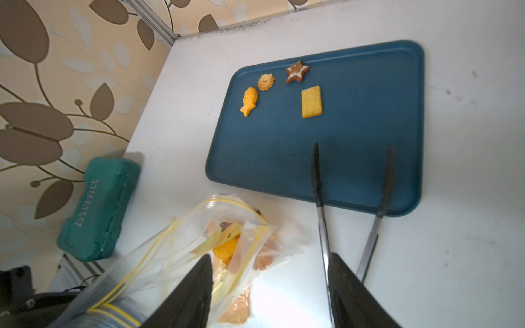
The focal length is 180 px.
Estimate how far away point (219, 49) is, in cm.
53.9
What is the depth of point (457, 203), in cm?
22.4
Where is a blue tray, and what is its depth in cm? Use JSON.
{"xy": [370, 79], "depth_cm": 31.2}
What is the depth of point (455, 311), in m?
0.200
